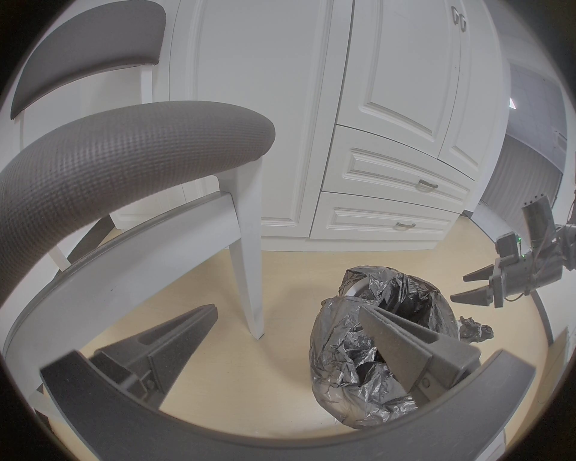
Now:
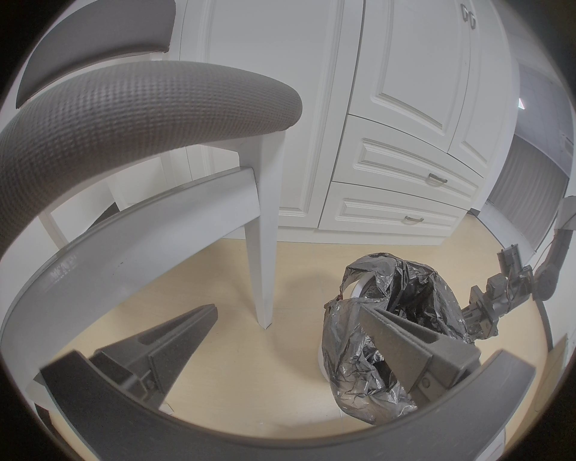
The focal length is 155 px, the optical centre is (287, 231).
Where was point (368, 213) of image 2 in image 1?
[359, 221]
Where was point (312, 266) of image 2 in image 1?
[304, 275]
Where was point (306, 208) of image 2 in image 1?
[297, 218]
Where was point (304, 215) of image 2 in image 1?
[295, 225]
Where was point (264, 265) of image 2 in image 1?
[250, 281]
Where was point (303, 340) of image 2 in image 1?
[296, 350]
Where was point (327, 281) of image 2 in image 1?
[319, 289]
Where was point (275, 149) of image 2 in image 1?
[252, 175]
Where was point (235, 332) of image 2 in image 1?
[229, 343]
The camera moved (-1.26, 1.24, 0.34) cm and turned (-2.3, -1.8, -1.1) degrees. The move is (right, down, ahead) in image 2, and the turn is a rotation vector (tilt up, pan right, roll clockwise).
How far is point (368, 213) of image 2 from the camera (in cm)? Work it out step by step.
Match in image 1: (359, 221)
Lens distortion: too large to triangulate
Estimated depth ≈ 50.4 cm
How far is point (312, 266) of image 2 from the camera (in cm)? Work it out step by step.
Match in image 1: (304, 275)
Lens distortion: small
With the camera's turn undone = (304, 275) rotated by (2.3, 1.8, 1.1) degrees = (308, 269)
Disparity in x = 308 - 312 = -4 px, too small to triangulate
Estimated depth ≈ 51.9 cm
